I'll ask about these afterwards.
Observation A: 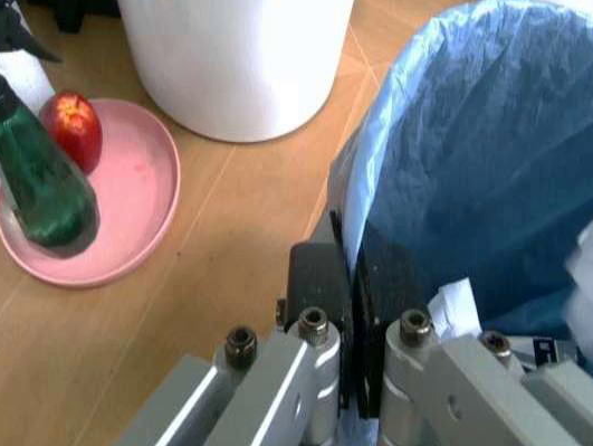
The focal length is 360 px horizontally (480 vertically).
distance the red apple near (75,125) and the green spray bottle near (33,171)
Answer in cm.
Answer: ~8.2 centimeters
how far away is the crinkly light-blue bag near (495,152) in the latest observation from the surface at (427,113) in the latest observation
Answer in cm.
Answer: ~5.1 centimeters
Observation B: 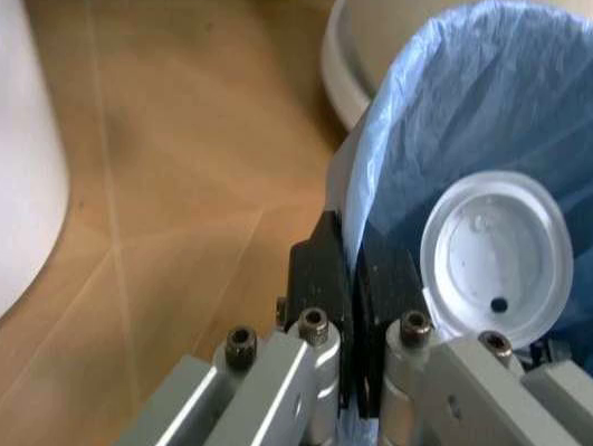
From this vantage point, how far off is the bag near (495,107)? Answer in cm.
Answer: ~18.9 centimeters
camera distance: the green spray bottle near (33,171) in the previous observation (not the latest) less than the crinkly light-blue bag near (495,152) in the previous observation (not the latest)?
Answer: no
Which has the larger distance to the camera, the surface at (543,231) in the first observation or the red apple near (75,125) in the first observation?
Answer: the red apple near (75,125) in the first observation
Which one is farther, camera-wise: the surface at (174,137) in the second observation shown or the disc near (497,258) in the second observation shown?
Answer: the surface at (174,137) in the second observation shown
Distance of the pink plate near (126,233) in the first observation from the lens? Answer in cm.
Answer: ~46.8 centimeters
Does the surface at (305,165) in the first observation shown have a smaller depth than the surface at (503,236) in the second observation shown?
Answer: no
